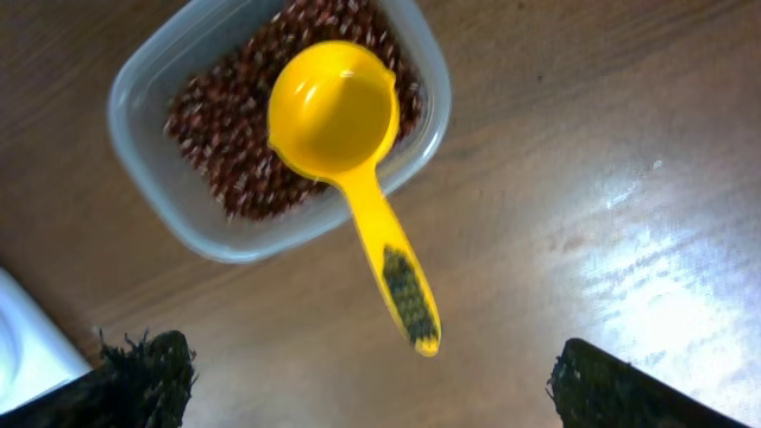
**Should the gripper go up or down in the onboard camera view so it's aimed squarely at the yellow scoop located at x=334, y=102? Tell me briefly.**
Shift up.

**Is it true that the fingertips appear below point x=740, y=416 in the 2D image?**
No.

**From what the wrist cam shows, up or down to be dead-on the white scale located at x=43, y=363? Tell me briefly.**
Shift down, then it points at the white scale located at x=43, y=363.

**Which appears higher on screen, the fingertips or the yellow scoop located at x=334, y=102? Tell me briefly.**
In the shot, the yellow scoop located at x=334, y=102 appears higher than the fingertips.

